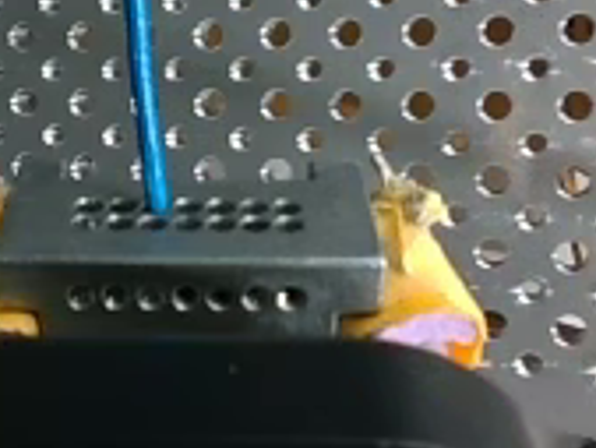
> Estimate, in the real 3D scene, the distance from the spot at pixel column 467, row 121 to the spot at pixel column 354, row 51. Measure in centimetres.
Around 3.9 centimetres, point to point.
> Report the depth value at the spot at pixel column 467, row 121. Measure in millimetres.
Estimated at 311 millimetres.
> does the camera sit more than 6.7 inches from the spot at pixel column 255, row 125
yes
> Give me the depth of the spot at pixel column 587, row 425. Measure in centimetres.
Depth: 31.5 centimetres.
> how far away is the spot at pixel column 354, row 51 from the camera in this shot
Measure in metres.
Around 0.315 metres.
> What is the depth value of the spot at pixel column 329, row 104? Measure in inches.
Roughly 12.6 inches from the viewpoint.
